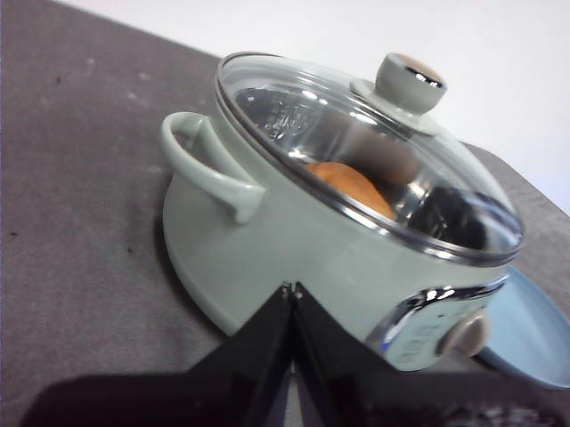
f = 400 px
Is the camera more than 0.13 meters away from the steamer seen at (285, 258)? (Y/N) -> Y
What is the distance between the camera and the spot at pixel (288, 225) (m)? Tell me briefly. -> 0.210 meters from the camera.
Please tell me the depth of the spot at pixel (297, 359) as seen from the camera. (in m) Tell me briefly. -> 0.110 meters.
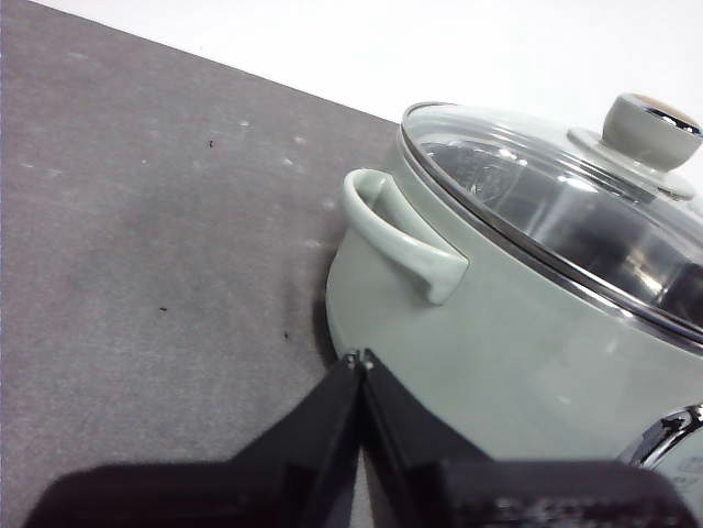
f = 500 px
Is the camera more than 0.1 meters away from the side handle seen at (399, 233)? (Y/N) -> Y
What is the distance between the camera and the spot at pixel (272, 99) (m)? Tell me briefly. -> 0.661 meters from the camera.
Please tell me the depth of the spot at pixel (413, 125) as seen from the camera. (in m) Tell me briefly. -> 0.285 meters.
